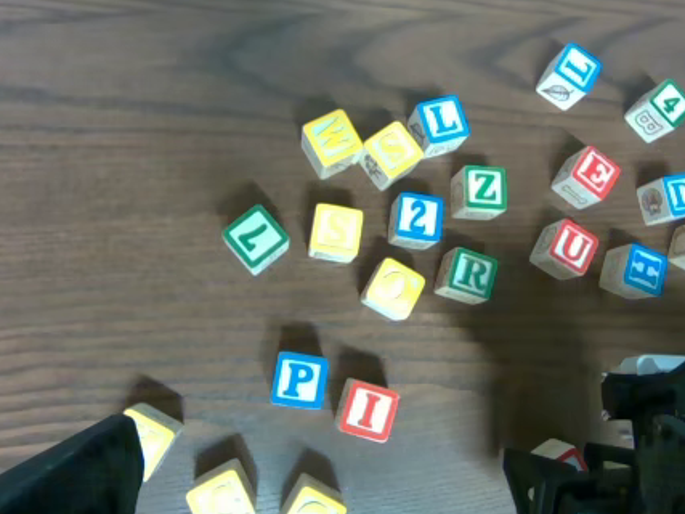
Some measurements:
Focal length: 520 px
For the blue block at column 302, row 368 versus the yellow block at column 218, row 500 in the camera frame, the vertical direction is up.
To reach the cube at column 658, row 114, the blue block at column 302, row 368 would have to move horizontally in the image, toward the right.
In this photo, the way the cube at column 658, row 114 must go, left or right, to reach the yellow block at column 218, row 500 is left.
